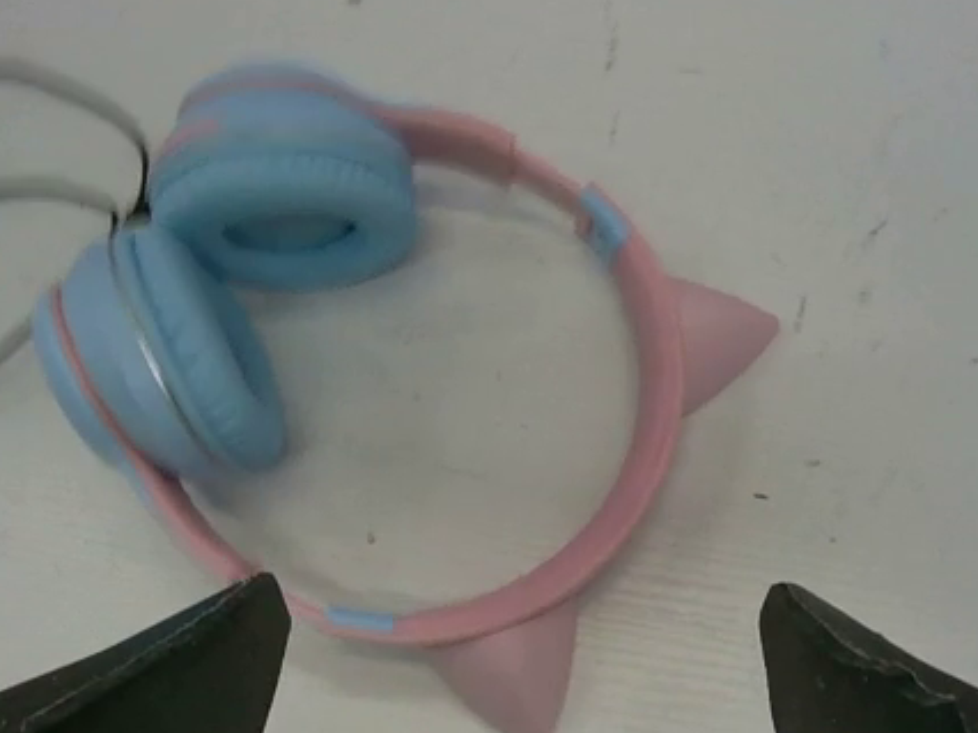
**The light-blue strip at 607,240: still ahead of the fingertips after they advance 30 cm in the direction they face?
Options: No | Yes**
No

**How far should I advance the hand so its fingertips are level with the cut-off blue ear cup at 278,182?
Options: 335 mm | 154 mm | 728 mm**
154 mm

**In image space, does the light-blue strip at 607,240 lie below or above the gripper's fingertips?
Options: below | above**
above

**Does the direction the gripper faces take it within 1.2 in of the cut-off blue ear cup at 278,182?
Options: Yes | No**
No

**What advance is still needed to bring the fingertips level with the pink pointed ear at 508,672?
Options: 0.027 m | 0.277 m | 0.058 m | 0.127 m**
0.058 m

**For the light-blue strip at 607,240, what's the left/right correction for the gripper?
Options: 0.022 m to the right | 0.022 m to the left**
0.022 m to the right

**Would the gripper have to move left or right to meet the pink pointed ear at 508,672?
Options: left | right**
left

